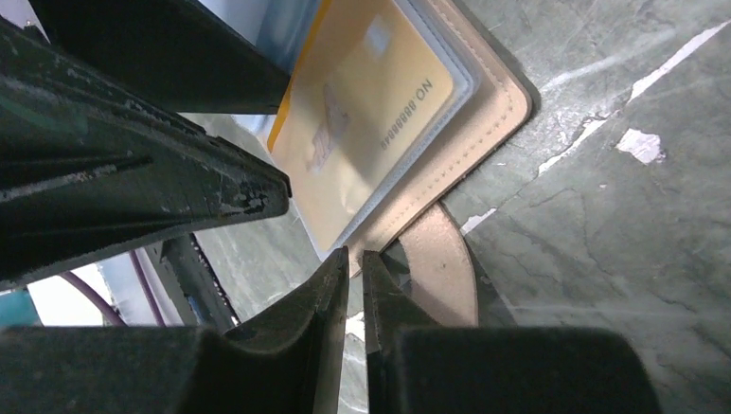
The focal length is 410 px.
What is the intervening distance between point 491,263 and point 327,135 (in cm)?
6.6

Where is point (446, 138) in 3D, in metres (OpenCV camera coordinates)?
(0.022, -0.018, 0.110)

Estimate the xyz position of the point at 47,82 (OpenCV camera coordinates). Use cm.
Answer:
(-6.1, -2.4, 7.8)

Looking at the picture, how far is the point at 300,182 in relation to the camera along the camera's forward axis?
15.7cm

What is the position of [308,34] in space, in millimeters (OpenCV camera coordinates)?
(-18, -55, 130)

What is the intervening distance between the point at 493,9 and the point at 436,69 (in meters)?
0.018

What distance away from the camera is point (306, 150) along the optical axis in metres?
0.148

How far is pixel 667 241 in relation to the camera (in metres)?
0.082

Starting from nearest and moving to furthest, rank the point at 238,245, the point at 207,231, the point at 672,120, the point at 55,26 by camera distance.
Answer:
the point at 672,120 → the point at 55,26 → the point at 238,245 → the point at 207,231

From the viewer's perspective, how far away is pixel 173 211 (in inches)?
4.19

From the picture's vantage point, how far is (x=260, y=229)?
0.709 ft

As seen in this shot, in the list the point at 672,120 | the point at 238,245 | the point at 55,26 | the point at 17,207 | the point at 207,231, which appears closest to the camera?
the point at 672,120

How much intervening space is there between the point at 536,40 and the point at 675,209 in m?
0.045

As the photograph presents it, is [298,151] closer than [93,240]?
No

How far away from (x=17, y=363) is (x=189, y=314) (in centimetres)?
35.1

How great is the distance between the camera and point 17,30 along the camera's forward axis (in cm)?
7.8

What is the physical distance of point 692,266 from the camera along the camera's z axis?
0.080 metres

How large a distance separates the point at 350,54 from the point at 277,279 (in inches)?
5.37

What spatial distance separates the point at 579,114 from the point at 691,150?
0.070ft

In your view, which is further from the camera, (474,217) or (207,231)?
(207,231)

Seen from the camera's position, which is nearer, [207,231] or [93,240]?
[93,240]

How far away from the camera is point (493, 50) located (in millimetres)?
96

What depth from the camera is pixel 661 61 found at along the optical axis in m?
0.074
